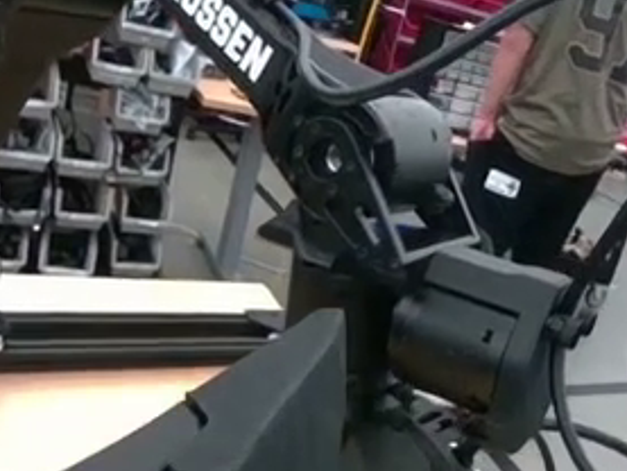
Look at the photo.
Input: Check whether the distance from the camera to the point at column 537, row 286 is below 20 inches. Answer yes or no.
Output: Yes
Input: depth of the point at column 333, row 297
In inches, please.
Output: Estimated at 13 inches.
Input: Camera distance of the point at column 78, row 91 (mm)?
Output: 2273 millimetres or so.
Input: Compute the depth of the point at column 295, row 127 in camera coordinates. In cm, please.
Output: Maybe 33 centimetres.
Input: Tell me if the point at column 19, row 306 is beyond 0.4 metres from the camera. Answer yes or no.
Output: Yes
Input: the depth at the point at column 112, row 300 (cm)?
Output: 80 centimetres from the camera.
